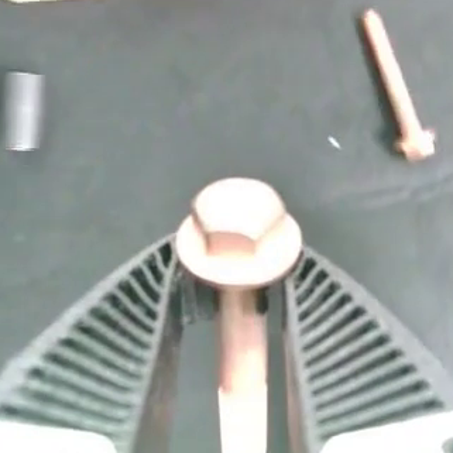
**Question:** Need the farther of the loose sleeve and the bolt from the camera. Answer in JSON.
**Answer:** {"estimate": "loose sleeve"}

